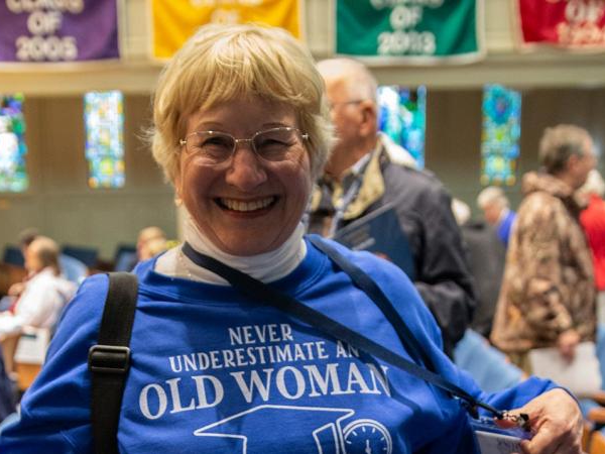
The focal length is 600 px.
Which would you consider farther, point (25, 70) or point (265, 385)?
point (25, 70)

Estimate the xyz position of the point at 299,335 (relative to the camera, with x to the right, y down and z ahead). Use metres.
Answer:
(-0.01, 0.19, 1.08)

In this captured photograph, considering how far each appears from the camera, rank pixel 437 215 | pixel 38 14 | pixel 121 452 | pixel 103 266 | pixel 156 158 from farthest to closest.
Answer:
pixel 103 266 → pixel 38 14 → pixel 437 215 → pixel 156 158 → pixel 121 452

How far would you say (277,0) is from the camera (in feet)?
21.8

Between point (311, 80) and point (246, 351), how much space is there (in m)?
0.49

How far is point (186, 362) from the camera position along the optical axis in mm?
1004

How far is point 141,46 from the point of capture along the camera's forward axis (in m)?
6.89

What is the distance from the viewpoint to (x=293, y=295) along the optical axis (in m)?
1.12

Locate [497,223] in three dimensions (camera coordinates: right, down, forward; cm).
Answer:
(201, -4, 636)

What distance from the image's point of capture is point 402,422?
3.52 feet

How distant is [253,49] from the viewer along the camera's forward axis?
1.01m

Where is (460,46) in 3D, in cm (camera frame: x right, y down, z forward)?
(179, -205, 698)

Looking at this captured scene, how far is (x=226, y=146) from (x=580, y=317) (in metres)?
2.50

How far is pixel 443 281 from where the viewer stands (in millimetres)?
1985

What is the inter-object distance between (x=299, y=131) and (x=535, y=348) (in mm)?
2392

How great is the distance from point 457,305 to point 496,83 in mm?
6019

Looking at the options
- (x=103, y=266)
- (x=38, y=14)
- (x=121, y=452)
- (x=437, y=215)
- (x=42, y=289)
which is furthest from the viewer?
(x=103, y=266)

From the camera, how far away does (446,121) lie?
1192 centimetres

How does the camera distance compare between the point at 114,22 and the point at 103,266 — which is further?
the point at 103,266

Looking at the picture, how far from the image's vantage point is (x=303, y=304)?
3.60ft

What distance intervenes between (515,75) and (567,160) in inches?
187

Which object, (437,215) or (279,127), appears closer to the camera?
(279,127)

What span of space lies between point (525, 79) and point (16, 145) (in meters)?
9.11
